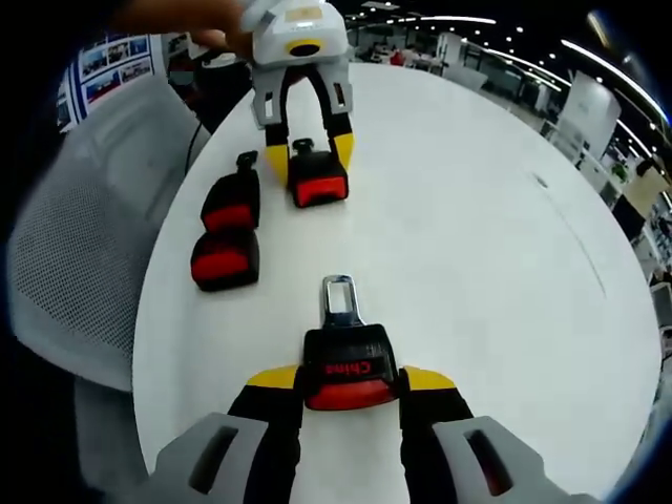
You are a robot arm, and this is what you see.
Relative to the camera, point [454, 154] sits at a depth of 11.9 inches.
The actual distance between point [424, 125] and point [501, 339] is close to 15.9 inches.
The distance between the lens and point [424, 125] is 14.4 inches.
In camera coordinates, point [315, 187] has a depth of 7.6 inches.
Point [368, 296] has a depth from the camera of 6.4 inches.
